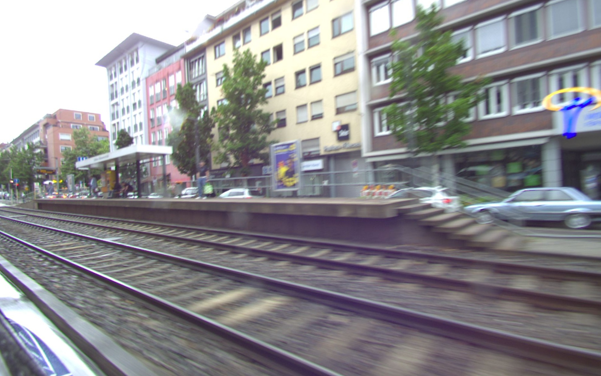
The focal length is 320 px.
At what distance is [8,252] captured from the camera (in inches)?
293

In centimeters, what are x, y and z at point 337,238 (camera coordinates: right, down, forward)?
(105, 138, 914)

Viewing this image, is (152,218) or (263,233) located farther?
(152,218)

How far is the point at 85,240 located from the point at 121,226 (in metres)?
4.60

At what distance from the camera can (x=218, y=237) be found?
33.2ft

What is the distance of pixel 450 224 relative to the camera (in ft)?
23.4

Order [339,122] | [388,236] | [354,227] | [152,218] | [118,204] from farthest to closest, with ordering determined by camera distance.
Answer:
1. [339,122]
2. [118,204]
3. [152,218]
4. [354,227]
5. [388,236]

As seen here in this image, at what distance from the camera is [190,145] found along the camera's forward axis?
28.8 meters

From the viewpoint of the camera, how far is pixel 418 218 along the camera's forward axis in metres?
7.86

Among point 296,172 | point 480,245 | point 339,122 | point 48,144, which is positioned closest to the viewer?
point 480,245

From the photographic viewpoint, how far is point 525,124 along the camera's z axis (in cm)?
1606

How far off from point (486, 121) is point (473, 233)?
12745 millimetres

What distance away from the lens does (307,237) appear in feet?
31.2

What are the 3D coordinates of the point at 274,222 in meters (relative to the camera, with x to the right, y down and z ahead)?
(-0.90, 1.15, 10.93)

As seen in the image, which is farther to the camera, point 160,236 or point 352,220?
point 160,236

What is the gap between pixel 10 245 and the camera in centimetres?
937

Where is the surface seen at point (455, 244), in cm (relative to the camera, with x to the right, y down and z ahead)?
(348, 123, 728)

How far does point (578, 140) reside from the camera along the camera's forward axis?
636 inches

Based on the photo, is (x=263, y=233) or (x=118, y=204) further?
(x=118, y=204)

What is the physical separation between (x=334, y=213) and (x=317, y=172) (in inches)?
134

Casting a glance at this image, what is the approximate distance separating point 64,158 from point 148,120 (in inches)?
1329

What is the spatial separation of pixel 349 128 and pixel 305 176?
1171cm

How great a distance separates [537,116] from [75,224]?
2281 cm
